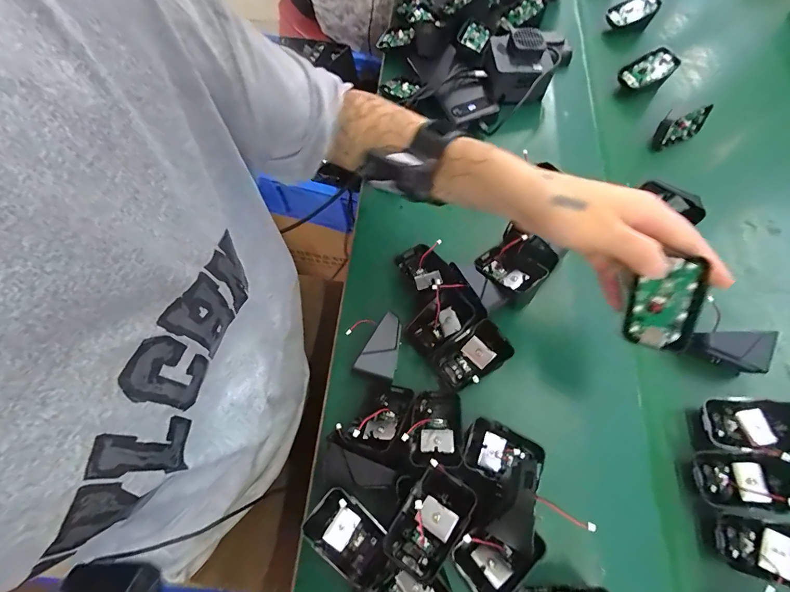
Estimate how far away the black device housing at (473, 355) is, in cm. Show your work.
Endpoints: (439, 378), (501, 334)
True size ≈ 7.3 cm
Size in the image = sqrt((501 - 439)^2 + (378 - 334)^2) = 76 px
Focal length ≈ 380 px
Distance = focal length * true size / size in the image = 380 * 7.3 / 76 = 36.5 cm
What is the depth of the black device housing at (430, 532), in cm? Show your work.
Endpoints: (460, 480), (400, 567)
True size ≈ 7.9 cm
Size in the image = sqrt((460 - 400)^2 + (567 - 480)^2) = 106 px
Distance = focal length * true size / size in the image = 380 * 7.9 / 106 = 28.3 cm
